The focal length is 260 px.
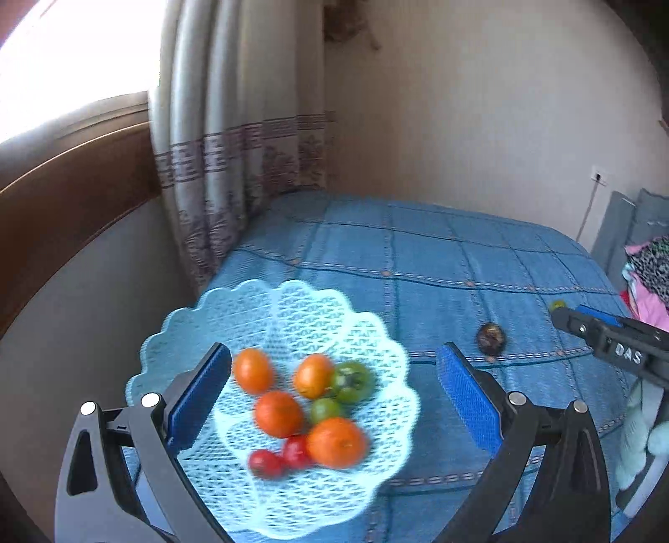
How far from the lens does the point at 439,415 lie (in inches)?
7.50

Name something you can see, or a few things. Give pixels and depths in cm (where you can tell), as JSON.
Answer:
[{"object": "small green fruit", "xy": [557, 305]}, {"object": "pale blue lattice basket", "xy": [293, 309], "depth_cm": 24.2}, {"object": "patterned curtain", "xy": [234, 167], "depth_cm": 34.6}, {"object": "dark round fruit", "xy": [491, 338], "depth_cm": 23.5}, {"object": "beige wall", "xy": [481, 105], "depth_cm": 82.2}]

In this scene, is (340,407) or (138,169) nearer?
(340,407)

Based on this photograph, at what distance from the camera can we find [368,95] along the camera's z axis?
0.908 metres

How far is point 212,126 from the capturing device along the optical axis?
9.48 inches

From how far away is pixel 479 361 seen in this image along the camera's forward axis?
23.4cm

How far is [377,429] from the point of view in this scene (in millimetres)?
162

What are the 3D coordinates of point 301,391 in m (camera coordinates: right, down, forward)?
(-0.024, 0.091, 0.186)

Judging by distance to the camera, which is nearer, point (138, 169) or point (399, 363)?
point (399, 363)

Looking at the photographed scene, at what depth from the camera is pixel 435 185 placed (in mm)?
1095

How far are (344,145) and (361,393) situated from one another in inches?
43.80

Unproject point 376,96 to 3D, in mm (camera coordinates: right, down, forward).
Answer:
(191, -768, 907)

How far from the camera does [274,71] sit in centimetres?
41.2

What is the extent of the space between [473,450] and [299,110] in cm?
78.8

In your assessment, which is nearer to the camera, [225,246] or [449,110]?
[225,246]

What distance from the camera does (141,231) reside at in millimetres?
281

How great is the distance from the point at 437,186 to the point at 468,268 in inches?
34.97

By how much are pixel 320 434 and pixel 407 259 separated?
0.928 feet
